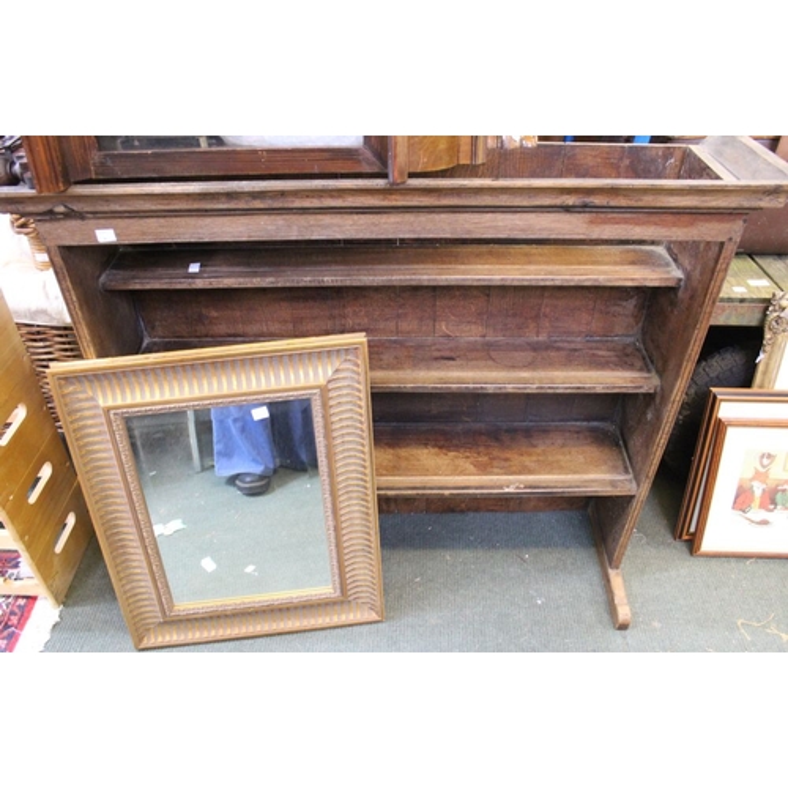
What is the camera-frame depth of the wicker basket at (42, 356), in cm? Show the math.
Edges: (17, 322), (60, 433)
True span across the line of sight ≈ 34.3 cm
Apparent span = √((60 − 17)² + (433 − 322)²) = 119 px
Focal length ≈ 710 px
Depth = focal length × true span / apparent span = 710 × 34.3 / 119 = 204.6 cm
